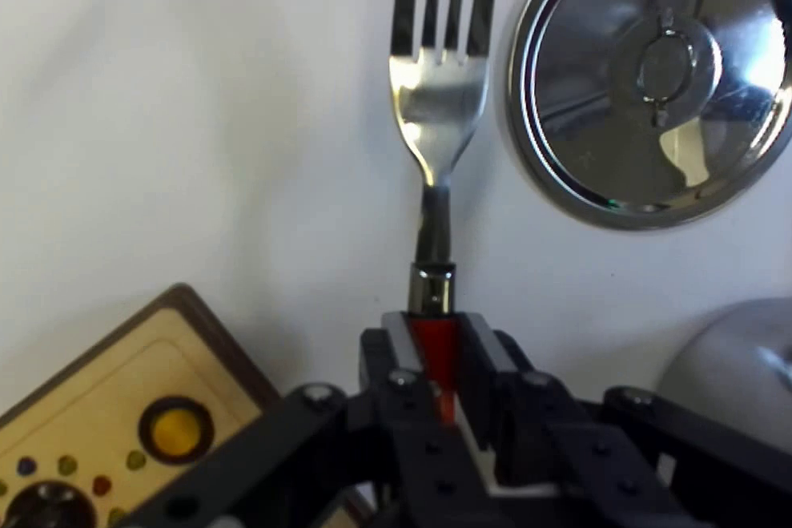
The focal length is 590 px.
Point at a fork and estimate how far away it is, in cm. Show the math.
Location: (438, 82)
Edges: (423, 315), (440, 47)
Span in pixels = sqrt((440 - 423)^2 + (315 - 47)^2) = 269 px
True span ≈ 7.4 cm
Distance = focal length * true span / span in pixels = 590 * 7.4 / 269 = 16.2 cm
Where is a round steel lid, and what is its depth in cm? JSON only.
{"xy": [662, 85], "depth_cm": 18.9}
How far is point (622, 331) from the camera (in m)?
0.21
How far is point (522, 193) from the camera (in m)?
0.20
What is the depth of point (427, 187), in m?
0.17
